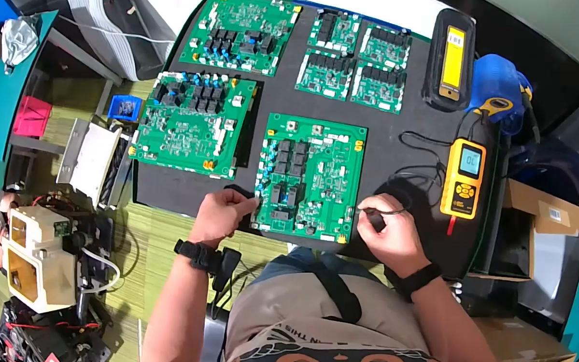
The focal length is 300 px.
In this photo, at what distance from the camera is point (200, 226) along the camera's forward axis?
1.382ft

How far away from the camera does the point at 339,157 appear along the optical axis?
1.653ft

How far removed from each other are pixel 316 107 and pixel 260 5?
10.19 inches

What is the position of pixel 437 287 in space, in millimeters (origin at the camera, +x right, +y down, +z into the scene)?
(206, 150, 360)

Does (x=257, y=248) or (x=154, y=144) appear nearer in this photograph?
(x=154, y=144)

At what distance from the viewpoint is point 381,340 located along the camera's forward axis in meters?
0.273

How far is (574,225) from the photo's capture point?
0.555 metres

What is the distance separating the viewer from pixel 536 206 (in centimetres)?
53.7

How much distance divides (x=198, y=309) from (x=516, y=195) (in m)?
0.695

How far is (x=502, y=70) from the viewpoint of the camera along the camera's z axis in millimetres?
411

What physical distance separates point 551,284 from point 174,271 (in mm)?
1258

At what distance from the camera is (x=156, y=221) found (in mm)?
1379

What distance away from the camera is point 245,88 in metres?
0.506

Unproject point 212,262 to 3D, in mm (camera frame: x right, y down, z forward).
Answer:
(-118, 117, 422)

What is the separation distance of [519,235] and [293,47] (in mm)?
930

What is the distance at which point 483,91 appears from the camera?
0.435 meters

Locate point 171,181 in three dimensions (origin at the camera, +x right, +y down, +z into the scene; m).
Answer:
(-0.220, -0.005, 0.519)

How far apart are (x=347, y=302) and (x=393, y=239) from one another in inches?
4.41

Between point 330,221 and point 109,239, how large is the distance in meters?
1.337
